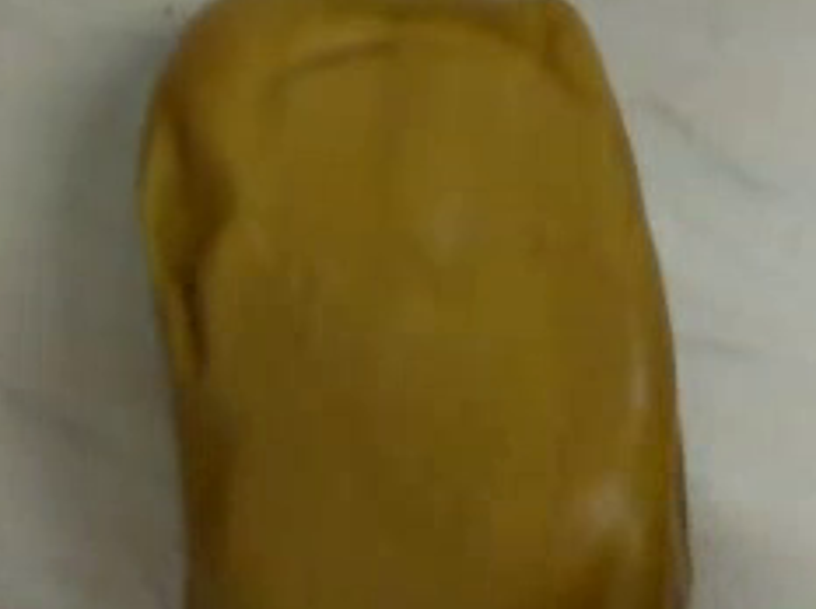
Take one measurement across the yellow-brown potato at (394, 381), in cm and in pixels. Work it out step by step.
True size ~ 4.9 cm
Endpoints: (178, 403), (673, 353)
Size in pixels = sqrt((673 - 178)**2 + (403 - 353)**2) = 498 px
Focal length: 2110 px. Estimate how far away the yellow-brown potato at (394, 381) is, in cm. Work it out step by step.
Depth = focal length * true size / size in pixels = 2110 * 4.9 / 498 = 20.8 cm
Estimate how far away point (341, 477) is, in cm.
20.5
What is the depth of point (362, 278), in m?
0.21
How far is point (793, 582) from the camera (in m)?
0.24
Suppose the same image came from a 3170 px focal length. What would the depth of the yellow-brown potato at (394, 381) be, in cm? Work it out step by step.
Depth = focal length * true size / size in pixels = 3170 * 4.9 / 498 = 31.2 cm
